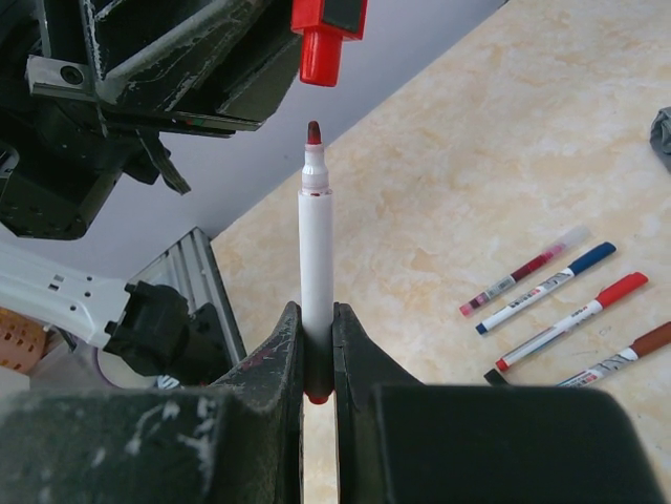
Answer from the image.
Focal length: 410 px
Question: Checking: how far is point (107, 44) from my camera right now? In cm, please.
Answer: 11.8

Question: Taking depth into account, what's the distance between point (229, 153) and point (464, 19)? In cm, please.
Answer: 49.4

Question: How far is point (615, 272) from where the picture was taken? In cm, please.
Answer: 35.7

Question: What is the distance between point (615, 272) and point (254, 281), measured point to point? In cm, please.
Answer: 43.5

